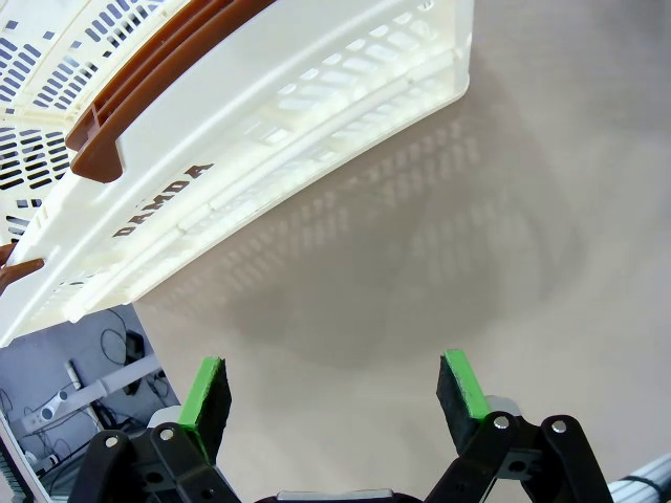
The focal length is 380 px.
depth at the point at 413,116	9.6 in.
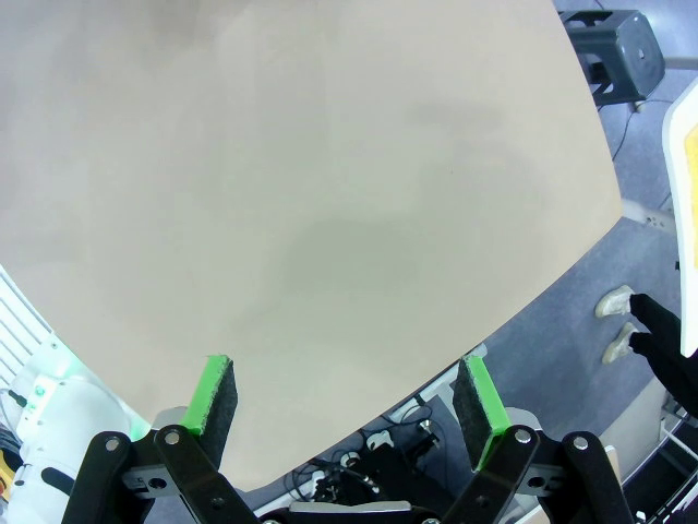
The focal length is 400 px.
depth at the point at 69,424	14.5 in.
